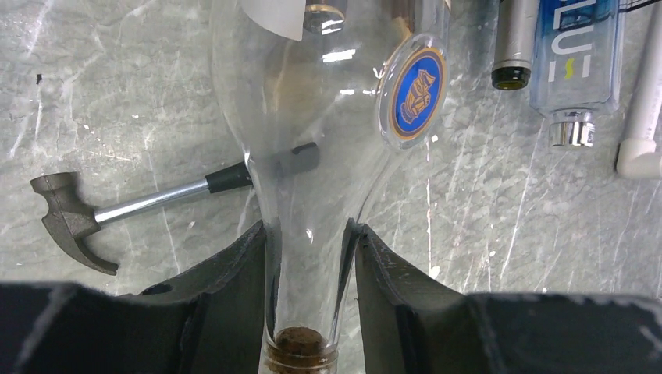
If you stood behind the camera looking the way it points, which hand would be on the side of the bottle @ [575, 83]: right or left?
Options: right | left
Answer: right
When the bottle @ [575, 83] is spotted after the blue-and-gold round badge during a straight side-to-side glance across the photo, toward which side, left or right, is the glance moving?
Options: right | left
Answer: right
